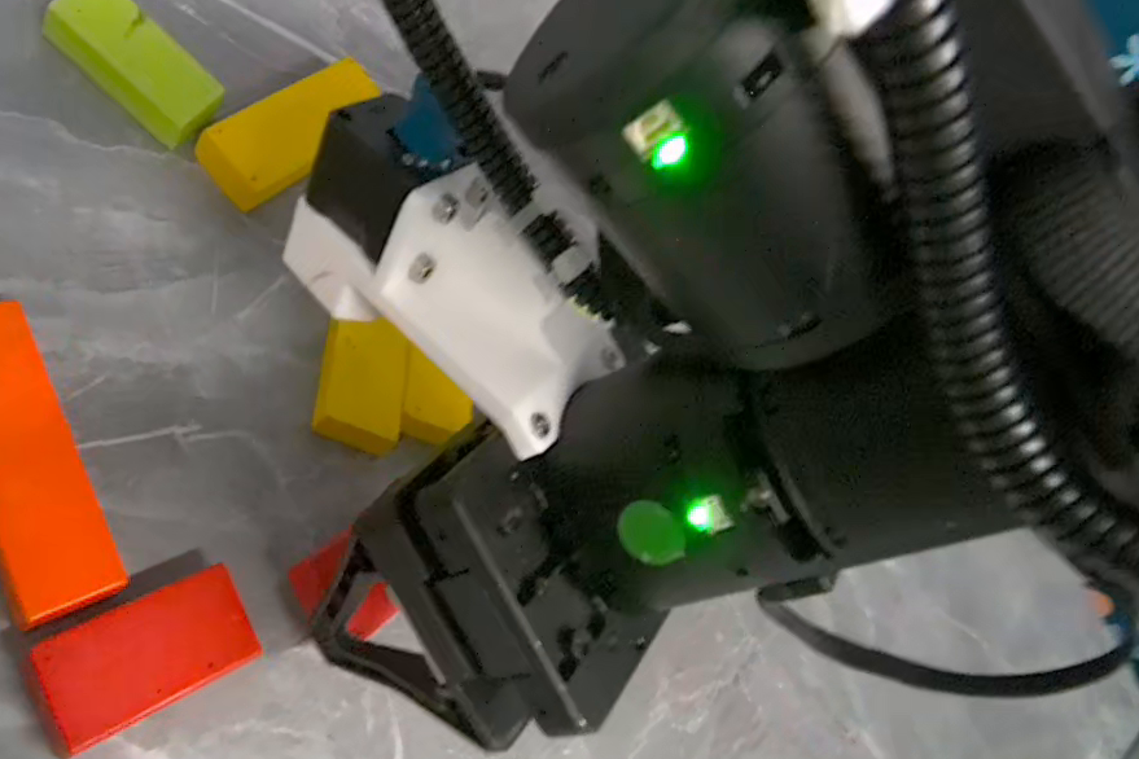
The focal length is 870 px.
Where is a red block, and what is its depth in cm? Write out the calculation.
Location: (172, 643)
Edge pixels: (118, 607), (166, 704)
Size in pixels = √((166 - 118)² + (704 - 607)²) = 108 px
Physical size ≈ 2.9 cm
Depth = focal length · physical size / size in pixels = 870 · 2.9 / 108 = 23.4 cm
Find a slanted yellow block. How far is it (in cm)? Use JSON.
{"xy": [258, 150], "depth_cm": 33.8}
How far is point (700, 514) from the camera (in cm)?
17.1
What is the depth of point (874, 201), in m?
0.120
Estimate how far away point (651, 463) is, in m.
0.177
